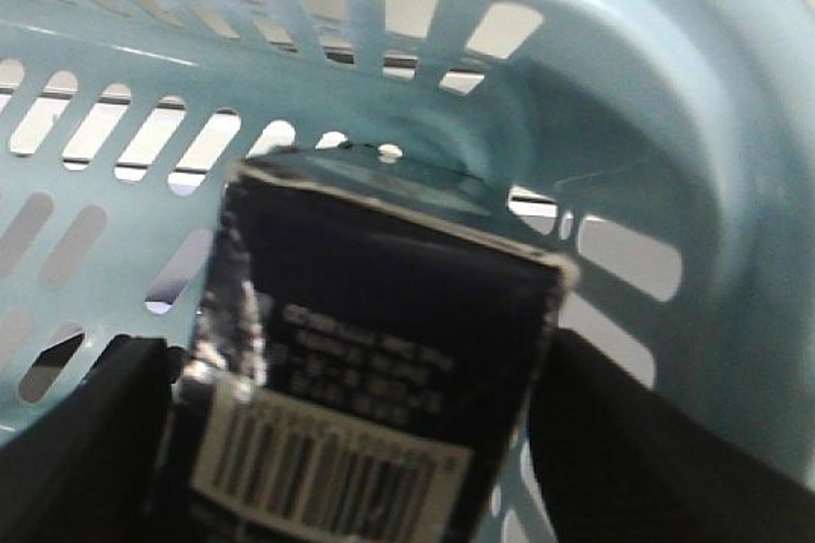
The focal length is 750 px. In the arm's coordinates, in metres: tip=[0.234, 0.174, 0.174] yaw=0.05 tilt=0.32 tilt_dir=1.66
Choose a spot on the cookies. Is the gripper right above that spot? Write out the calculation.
Cookies: pixel (365, 346)
Where the gripper would land: (348, 390)
Error right in the image ≈ 0.002 m
Error up in the image ≈ 0.015 m
Image right, in the arm's axes = (cos(yaw), sin(yaw)) = (cos(0.05), sin(0.05)) = (0.999, 0.050)
Image up, in the arm's axes = (-sin(yaw), cos(yaw)) = (-0.050, 0.999)
Move = error right × image right + error up × image up = 0.002 × (0.999, 0.050) + 0.015 × (-0.050, 0.999) = (0.001, 0.015) m
Goal = tip + move = (0.234, 0.174) + (0.001, 0.015) = (0.235, 0.189) m
Distance to move = √(0.001² + 0.015²) = 0.015 m
Lined up (within 0.02 m)? 0.015 < 0.02, so yes
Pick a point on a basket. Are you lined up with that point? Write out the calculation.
Basket: pixel (654, 59)
Where the gripper would land: (348, 390)
Error right in the image ≈ 0.040 m
Error up in the image ≈ 0.051 m
Image right, in the arm's axes = (cos(yaw), sin(yaw)) = (cos(0.05), sin(0.05)) = (0.999, 0.050)
Image up, in the arm's axes = (-sin(yaw), cos(yaw)) = (-0.050, 0.999)
Move = error right × image right + error up × image up = 0.040 × (0.999, 0.050) + 0.051 × (-0.050, 0.999) = (0.037, 0.053) m
Goal = tip + move = (0.234, 0.174) + (0.037, 0.053) = (0.271, 0.227) m
Distance to move = √(0.037² + 0.053²) = 0.065 m
Lined up (within 0.02 m)? 0.065 ≥ 0.02, so no
